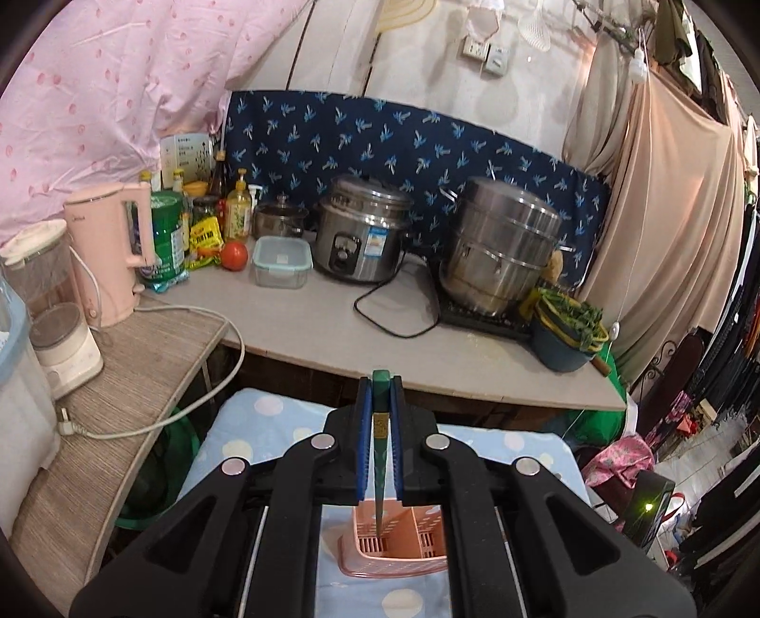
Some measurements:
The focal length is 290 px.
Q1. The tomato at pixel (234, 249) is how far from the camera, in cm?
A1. 66.7 centimetres.

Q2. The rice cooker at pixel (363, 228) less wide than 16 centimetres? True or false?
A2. False.

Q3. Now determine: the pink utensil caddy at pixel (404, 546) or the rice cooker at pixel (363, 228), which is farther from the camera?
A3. The rice cooker.

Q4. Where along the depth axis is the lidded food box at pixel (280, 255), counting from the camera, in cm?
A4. 67.6 centimetres.

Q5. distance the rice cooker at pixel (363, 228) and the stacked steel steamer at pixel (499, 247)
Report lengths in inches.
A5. 12.8 inches.

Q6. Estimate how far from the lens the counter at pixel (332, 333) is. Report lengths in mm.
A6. 591 millimetres.

